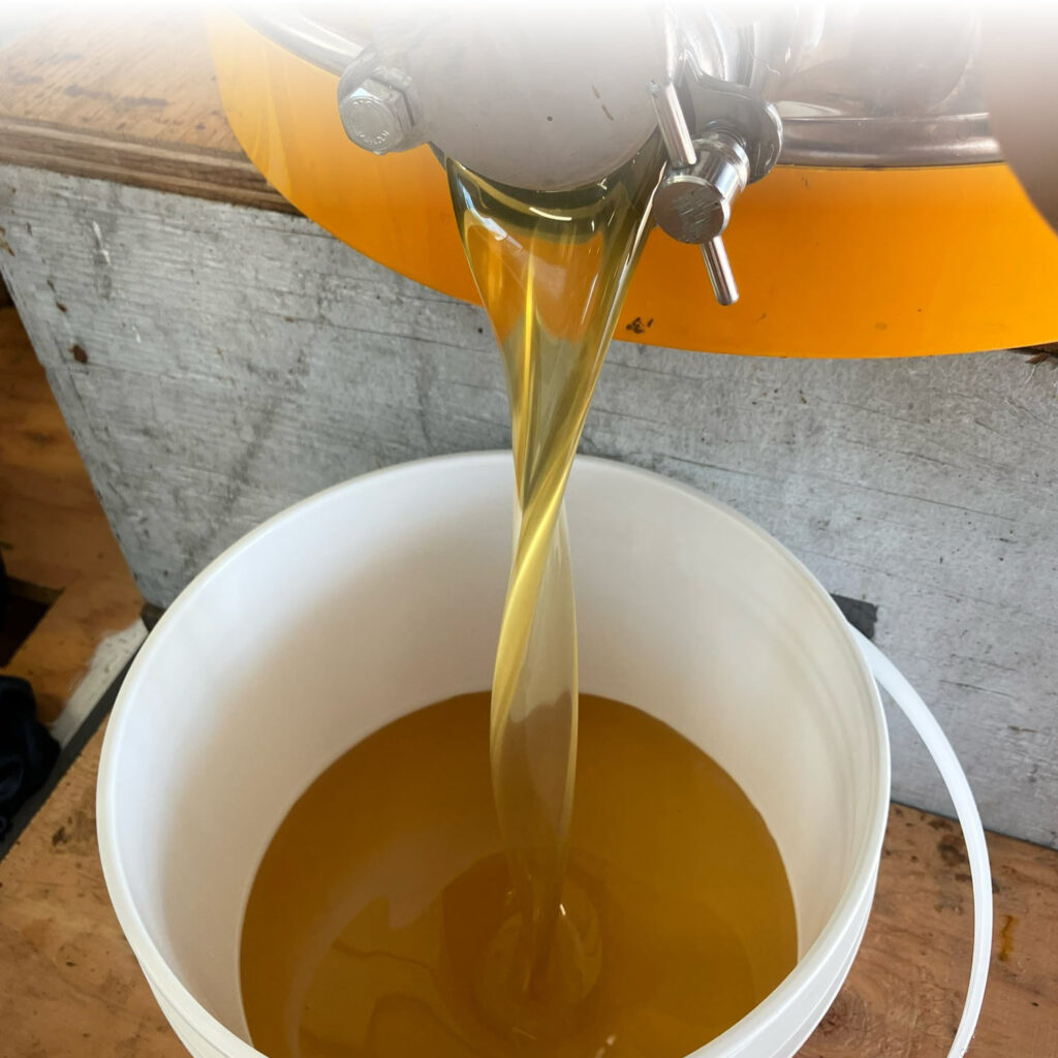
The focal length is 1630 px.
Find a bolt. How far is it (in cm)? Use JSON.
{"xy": [375, 115], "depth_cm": 31.9}
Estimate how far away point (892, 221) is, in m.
0.336
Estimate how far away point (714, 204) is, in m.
0.314
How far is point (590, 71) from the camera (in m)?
0.307
